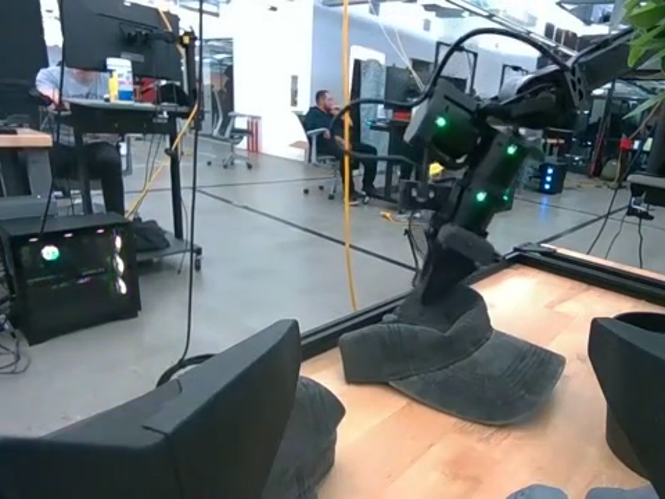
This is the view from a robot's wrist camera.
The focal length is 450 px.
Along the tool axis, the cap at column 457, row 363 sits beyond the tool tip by 9.7 in.
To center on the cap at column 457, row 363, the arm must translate right.
